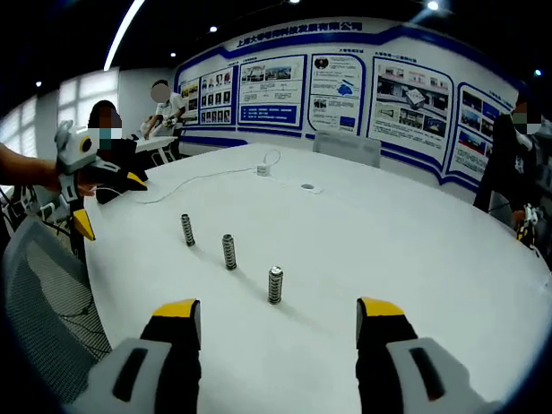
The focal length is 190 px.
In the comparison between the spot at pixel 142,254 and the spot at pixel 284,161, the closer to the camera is the spot at pixel 142,254.
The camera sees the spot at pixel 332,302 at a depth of 0.22 m.
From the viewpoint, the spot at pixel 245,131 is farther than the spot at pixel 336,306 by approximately 2.67 m.
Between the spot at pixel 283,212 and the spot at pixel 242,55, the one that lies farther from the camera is the spot at pixel 242,55.
